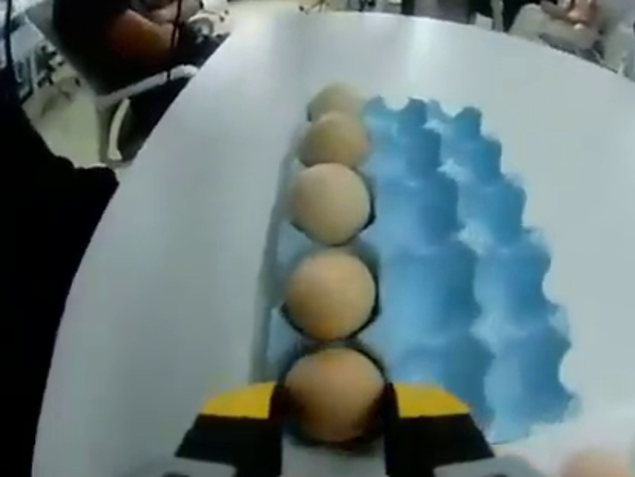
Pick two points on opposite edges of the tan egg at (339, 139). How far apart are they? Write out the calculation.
Real size ≈ 3.7 cm
Edge pixels: (304, 138), (369, 140)
Apparent size = √((369 − 304)² + (140 − 138)²) = 65 px
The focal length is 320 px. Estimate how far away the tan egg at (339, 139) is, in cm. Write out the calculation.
Depth = focal length × real size / apparent size = 320 × 3.7 / 65 = 18.2 cm
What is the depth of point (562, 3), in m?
1.293
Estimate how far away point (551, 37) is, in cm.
138.2
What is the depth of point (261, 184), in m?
0.220
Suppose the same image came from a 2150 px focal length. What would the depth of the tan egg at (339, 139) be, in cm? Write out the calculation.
Depth = focal length × real size / apparent size = 2150 × 3.7 / 65 = 122.4 cm
